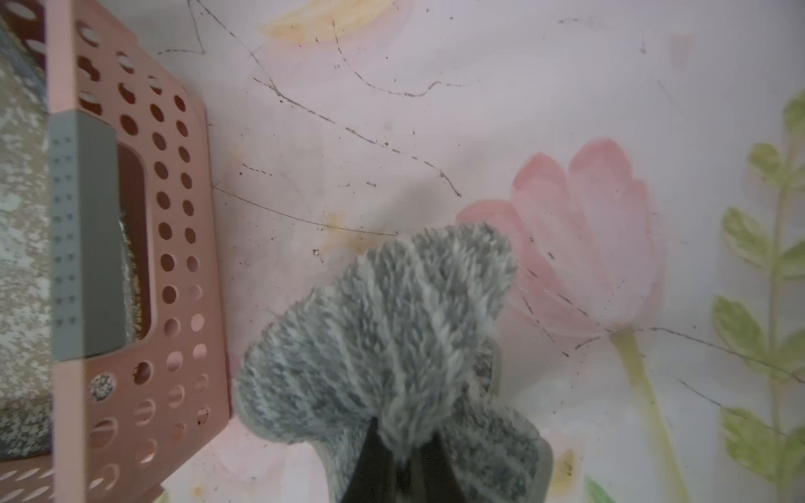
<question>wrist camera vertical offset from the tool axis to the pink perforated basket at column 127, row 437
In millimeters, please. No need to be exact. Leave out the unit. Use signs: + is down.</question>
<answer>17</answer>
<question>Is the pink perforated basket leftward or rightward of the gripper?</question>
<answer>left</answer>
<question>Find the distance between the pink perforated basket and the camera. In millimeters, please. No need to be exact. Leave out the unit.</question>
<answer>104</answer>
